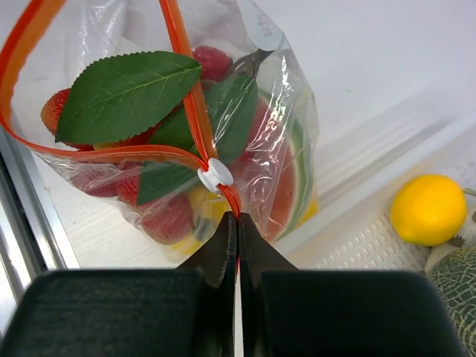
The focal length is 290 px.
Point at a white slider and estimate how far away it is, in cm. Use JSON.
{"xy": [219, 174], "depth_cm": 13.2}
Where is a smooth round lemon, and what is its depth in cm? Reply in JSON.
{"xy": [428, 211], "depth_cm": 28.8}
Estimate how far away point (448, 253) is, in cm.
27.5
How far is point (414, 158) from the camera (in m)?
0.259
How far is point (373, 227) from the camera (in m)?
0.343
